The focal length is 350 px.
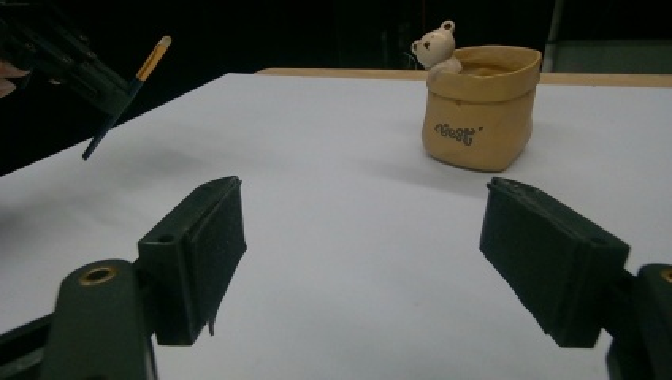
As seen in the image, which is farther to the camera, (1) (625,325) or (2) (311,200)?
(2) (311,200)

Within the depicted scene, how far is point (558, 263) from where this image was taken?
0.237ft

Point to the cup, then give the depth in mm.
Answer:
[476, 111], 240 mm

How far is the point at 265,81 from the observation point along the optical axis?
1.924ft

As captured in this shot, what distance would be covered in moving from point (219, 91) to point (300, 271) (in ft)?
1.535

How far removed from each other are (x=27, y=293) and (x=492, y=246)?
0.314 metres

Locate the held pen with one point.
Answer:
(149, 56)

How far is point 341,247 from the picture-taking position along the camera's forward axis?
23.1cm

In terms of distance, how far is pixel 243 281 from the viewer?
0.731 feet

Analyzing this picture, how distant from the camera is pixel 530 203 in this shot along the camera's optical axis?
83 mm

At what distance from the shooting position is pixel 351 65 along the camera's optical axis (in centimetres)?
157.9

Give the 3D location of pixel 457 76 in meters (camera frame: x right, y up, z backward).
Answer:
(0.084, 0.078, -0.238)

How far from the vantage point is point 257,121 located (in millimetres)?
448

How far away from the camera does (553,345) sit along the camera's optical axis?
154 mm

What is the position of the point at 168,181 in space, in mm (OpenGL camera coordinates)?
(-173, 9, -356)

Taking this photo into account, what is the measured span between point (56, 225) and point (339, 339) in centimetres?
30.3

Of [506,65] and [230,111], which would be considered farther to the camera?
[230,111]

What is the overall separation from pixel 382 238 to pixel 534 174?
0.127 m

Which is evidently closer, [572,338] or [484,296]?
[572,338]
